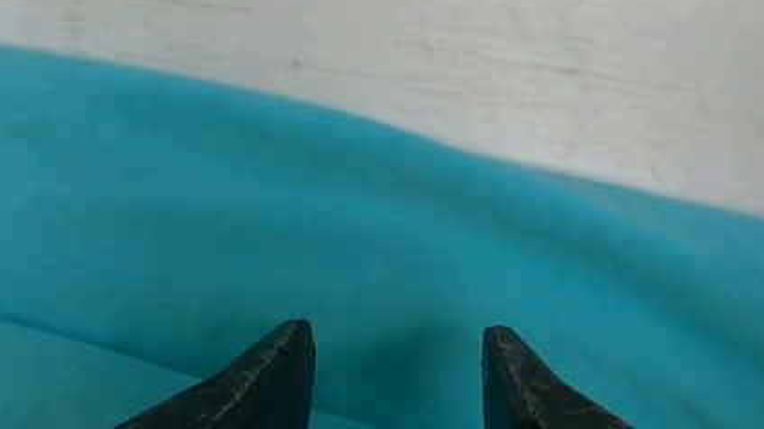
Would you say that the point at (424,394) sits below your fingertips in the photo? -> yes
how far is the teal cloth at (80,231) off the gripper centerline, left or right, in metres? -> 0.078 m to the left
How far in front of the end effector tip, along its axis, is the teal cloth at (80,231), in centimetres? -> 3.4 cm
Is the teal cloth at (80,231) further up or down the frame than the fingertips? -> up
